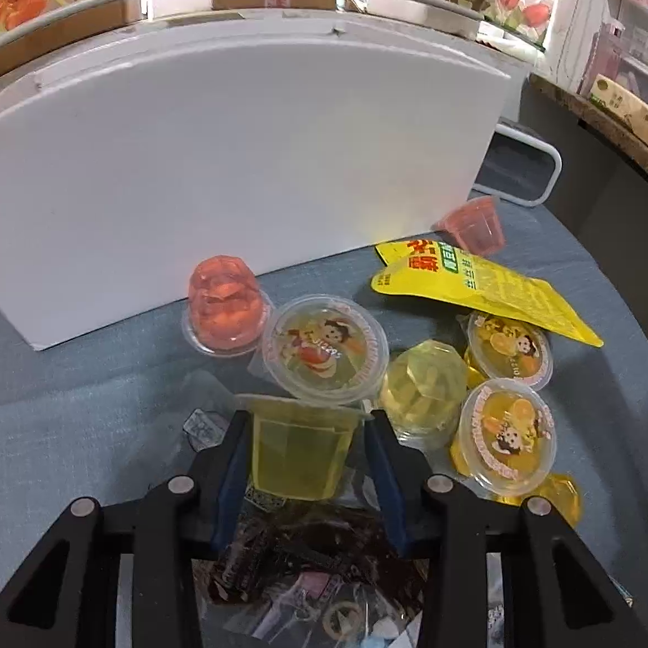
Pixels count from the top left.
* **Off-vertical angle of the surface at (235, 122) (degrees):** 0°
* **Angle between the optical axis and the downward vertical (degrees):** 37°
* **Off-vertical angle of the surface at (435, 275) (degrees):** 82°
